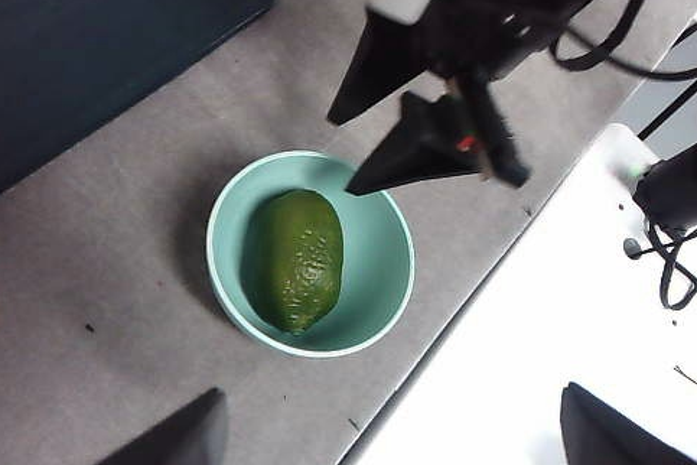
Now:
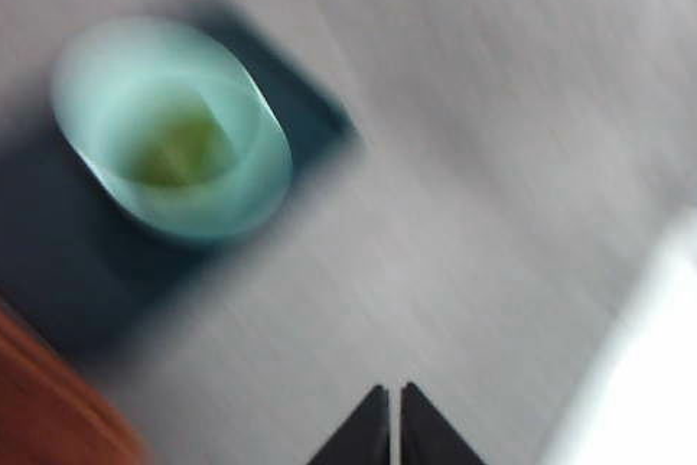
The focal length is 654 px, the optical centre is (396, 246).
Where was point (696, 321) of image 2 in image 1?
[596, 213]
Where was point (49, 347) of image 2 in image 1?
out of view
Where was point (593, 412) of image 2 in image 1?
[489, 293]
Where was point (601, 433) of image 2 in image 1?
[494, 314]
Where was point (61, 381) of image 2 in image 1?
out of view
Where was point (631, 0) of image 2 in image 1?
out of view
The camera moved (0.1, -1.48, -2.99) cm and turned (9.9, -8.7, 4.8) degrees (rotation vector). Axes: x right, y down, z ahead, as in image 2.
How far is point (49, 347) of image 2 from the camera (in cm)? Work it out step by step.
In image 1: out of view, so can't triangulate
Depth by eye: about 39.1 cm
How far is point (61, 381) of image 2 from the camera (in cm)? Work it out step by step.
In image 1: out of view, so can't triangulate
Depth by eye: about 32.7 cm
